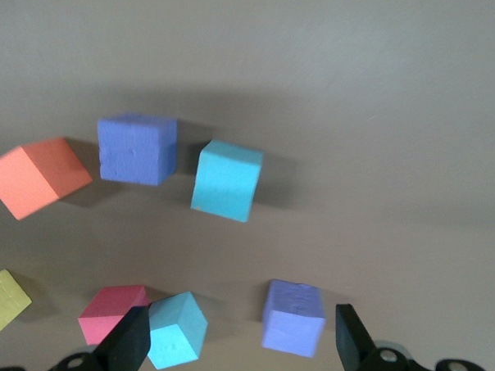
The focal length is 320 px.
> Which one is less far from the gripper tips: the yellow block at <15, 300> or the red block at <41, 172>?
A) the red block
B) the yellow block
A) the red block
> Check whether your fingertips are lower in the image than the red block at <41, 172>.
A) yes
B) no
A) yes
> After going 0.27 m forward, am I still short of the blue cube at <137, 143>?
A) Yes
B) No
B) No
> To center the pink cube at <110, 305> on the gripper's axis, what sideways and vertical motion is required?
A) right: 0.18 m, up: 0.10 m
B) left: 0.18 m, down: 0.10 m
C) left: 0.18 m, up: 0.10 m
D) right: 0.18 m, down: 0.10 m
B) left: 0.18 m, down: 0.10 m
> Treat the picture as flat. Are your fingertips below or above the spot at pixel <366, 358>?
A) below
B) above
B) above
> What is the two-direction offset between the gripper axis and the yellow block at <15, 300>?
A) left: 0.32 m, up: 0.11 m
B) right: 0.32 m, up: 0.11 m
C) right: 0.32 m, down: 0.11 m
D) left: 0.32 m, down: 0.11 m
D) left: 0.32 m, down: 0.11 m
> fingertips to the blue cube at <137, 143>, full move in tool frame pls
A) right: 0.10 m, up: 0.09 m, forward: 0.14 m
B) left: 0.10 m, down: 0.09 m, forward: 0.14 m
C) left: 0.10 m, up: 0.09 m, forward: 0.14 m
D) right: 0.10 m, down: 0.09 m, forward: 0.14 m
C) left: 0.10 m, up: 0.09 m, forward: 0.14 m
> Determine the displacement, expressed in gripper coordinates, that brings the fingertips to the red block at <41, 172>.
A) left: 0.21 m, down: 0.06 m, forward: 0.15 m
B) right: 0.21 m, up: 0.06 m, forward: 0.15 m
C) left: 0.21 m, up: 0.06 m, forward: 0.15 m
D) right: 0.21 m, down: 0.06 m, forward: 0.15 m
C) left: 0.21 m, up: 0.06 m, forward: 0.15 m
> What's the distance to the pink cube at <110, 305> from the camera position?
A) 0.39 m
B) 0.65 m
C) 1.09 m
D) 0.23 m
A) 0.39 m
